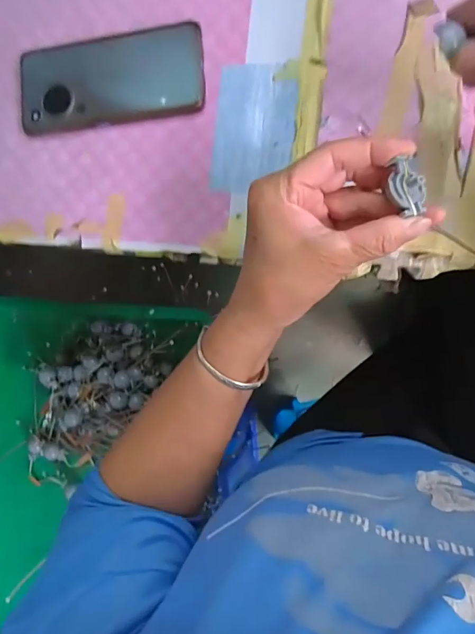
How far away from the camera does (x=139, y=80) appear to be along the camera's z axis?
0.354 meters

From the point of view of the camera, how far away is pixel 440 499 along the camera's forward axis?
10.41 inches

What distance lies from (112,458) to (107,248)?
17.7cm

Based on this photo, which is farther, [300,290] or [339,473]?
[339,473]

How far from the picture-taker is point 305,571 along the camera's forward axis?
207 mm

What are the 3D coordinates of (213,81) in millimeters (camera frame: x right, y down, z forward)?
(-20, -200, 345)

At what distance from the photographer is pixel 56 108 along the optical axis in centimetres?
36.0

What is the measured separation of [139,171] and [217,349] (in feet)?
0.592

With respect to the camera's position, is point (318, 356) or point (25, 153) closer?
point (25, 153)

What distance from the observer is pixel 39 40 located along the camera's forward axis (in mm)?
377

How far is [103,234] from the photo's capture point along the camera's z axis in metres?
0.354

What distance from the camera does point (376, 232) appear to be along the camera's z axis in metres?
0.239

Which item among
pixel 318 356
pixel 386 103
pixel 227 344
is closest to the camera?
pixel 227 344

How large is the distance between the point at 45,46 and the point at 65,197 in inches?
5.60

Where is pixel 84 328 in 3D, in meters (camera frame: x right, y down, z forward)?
(-0.233, 0.017, 0.619)

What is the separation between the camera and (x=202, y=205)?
1.140ft

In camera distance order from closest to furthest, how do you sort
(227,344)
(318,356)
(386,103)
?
1. (227,344)
2. (386,103)
3. (318,356)

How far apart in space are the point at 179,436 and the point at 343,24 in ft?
1.149

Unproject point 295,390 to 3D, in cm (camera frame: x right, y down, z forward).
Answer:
(14.9, 18.7, 103.8)

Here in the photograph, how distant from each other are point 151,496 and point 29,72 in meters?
0.380

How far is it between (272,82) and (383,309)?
0.699 m

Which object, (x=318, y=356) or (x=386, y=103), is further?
(x=318, y=356)

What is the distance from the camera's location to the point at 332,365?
1.018 m
